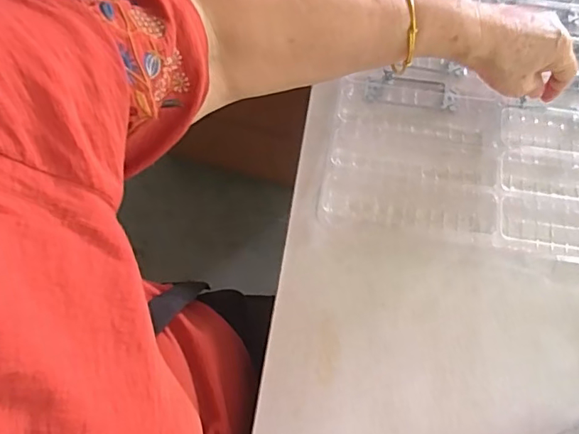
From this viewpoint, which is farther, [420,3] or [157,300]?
[157,300]

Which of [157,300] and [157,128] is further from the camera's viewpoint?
[157,300]

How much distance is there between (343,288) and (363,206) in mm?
85

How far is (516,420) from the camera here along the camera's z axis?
1.223 feet

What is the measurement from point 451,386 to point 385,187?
198 mm

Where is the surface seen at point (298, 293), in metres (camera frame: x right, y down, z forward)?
(0.010, 0.072, 0.438)

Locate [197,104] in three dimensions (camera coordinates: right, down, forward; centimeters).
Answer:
(-5.8, -7.4, 34.0)

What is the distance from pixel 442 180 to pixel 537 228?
0.348ft

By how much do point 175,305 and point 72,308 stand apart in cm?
19.2

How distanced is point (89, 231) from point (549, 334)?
38.1 cm

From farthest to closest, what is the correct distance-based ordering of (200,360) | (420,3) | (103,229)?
1. (200,360)
2. (420,3)
3. (103,229)

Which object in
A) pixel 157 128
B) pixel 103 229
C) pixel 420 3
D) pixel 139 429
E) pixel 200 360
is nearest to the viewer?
pixel 139 429

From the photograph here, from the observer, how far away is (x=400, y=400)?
1.283 feet

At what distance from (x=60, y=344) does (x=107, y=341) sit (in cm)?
2.6

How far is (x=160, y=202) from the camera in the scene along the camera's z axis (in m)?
1.321

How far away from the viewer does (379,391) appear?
0.397 meters

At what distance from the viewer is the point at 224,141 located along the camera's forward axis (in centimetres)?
116.9

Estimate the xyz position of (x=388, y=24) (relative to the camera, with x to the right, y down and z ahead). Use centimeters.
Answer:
(8.0, -14.9, 37.5)

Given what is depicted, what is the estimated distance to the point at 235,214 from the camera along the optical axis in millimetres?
1284

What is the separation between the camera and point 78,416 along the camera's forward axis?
22.5 centimetres

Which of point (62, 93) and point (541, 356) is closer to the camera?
point (62, 93)

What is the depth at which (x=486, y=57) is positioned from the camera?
39.2cm

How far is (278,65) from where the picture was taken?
0.386 m
